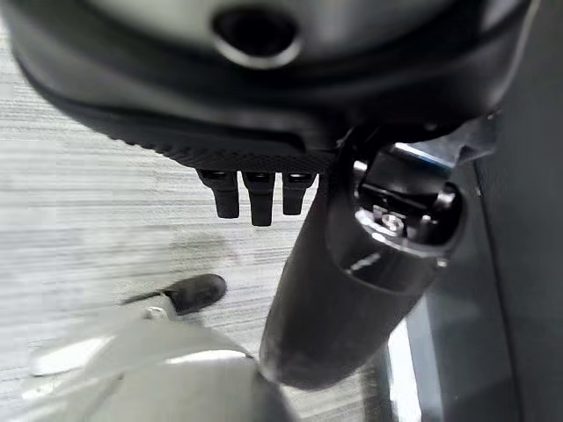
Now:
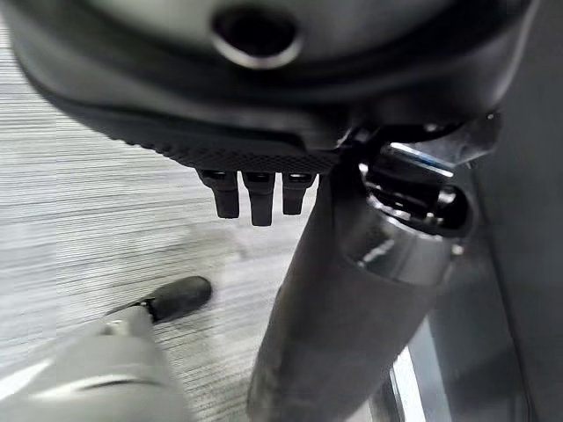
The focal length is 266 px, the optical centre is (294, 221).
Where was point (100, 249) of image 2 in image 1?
[119, 238]
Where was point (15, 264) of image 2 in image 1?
[34, 241]
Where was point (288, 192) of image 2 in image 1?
on the gripper
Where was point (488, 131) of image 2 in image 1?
on the gripper
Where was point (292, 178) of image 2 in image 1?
on the gripper
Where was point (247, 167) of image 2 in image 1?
on the gripper
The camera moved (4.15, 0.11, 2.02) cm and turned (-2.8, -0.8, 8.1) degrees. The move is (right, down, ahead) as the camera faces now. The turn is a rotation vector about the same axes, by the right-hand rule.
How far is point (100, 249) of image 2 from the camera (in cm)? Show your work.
In image 1: (119, 238)
Lens distortion: small
With the camera's turn undone = (119, 238) rotated by (2.8, 0.8, -8.1) degrees = (128, 249)
Parallax in x = 128 − 100 = 28 px
Pixels from centre = 128 − 294 = -166 px
Depth = (focal length × move right − pixels from centre × move ahead) ÷ parallax = (266 × 4.15 − (-166) × 2.02) ÷ 28 = (1103.9 − (-335.32)) ÷ 28 = 1439.22 ÷ 28 = 51.4 cm
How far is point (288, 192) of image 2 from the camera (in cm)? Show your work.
In image 1: it moves with the camera, so can't triangulate
Estimated depth ≈ 14.8 cm
